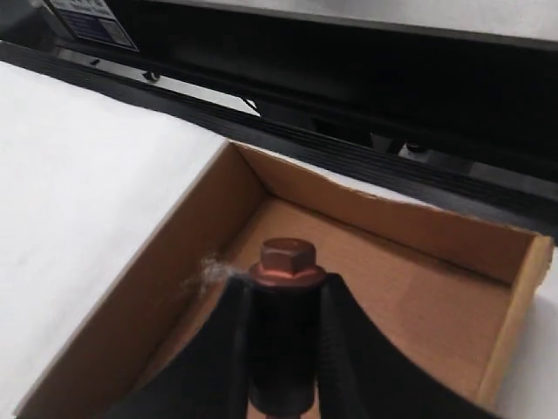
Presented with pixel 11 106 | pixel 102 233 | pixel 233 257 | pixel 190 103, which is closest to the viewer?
pixel 233 257

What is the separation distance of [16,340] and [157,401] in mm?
227

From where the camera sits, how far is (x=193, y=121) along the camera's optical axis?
303mm

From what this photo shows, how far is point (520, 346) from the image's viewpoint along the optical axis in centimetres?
16.8

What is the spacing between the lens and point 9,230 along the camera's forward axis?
0.979 feet

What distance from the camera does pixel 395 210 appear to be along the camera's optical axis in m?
0.18

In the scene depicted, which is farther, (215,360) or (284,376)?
(284,376)

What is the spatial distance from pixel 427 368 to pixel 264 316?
103 millimetres

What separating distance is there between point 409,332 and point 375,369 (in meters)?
0.12

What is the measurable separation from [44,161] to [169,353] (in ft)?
0.66

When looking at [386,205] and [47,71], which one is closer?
[386,205]

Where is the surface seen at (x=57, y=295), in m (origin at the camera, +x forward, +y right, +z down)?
(0.252, -0.131, 0.061)

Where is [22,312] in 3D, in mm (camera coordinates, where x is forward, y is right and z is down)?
(252, -152, 71)

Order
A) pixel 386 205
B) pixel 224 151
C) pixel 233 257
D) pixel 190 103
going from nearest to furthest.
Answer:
pixel 386 205 < pixel 224 151 < pixel 233 257 < pixel 190 103

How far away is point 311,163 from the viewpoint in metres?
0.25

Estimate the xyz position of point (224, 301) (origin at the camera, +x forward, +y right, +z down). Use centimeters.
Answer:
(9.7, -1.3, 2.5)

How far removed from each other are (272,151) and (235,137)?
3.0 cm

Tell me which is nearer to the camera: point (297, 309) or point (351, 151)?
point (297, 309)

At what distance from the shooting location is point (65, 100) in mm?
373

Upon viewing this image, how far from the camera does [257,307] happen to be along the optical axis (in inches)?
4.04

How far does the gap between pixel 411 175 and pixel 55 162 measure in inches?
10.28

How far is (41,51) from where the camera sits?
0.44m

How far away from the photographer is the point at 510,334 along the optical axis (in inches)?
5.11
